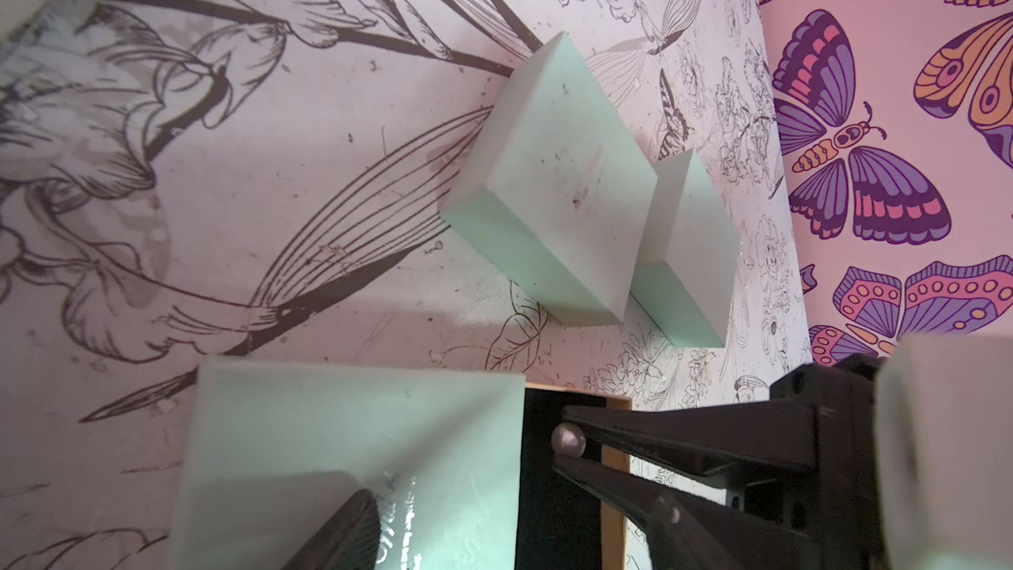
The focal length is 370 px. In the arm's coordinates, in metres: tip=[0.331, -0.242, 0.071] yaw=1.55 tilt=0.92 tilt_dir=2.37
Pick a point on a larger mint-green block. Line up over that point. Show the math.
Larger mint-green block: pixel (550, 195)
Spot straight below the gripper: (460, 489)
Gap right in the picture ≈ 0.037 m
Gap up in the picture ≈ 0.098 m
Picture right, in the arm's axes = (cos(yaw), sin(yaw)) = (cos(1.55), sin(1.55)) = (0.021, 1.000)
Picture up, in the arm's axes = (-sin(yaw), cos(yaw)) = (-1.000, 0.021)
Move = gap right * picture right + gap up * picture up = 0.037 * (0.021, 1.000) + 0.098 * (-1.000, 0.021) = (-0.097, 0.039) m
Target = tip + move = (0.331, -0.242) + (-0.097, 0.039) = (0.234, -0.203) m
Distance to move = sqrt((-0.097)^2 + 0.039^2) = 0.105 m
Already lined up (within 0.02 m)? 0.105 >= 0.02, so no
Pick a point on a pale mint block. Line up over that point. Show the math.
Pale mint block: pixel (690, 244)
Spot straight below the gripper: (460, 489)
Gap right in the picture ≈ 0.162 m
Gap up in the picture ≈ 0.103 m
Picture right, in the arm's axes = (cos(yaw), sin(yaw)) = (cos(1.55), sin(1.55)) = (0.021, 1.000)
Picture up, in the arm's axes = (-sin(yaw), cos(yaw)) = (-1.000, 0.021)
Move = gap right * picture right + gap up * picture up = 0.162 * (0.021, 1.000) + 0.103 * (-1.000, 0.021) = (-0.100, 0.164) m
Target = tip + move = (0.331, -0.242) + (-0.100, 0.164) = (0.231, -0.078) m
Distance to move = sqrt((-0.100)^2 + 0.164^2) = 0.192 m
Already lined up (within 0.02 m)? 0.192 >= 0.02, so no
